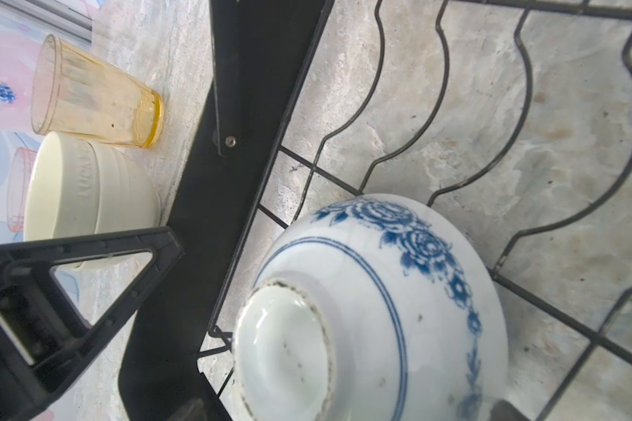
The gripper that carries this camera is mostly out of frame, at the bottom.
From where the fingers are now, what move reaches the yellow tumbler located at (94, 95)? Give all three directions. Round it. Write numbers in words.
Left: twenty-two centimetres, up: six centimetres and forward: twenty-six centimetres.

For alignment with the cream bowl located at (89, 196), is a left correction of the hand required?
Yes.

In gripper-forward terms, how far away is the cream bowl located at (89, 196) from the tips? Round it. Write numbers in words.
Nineteen centimetres.

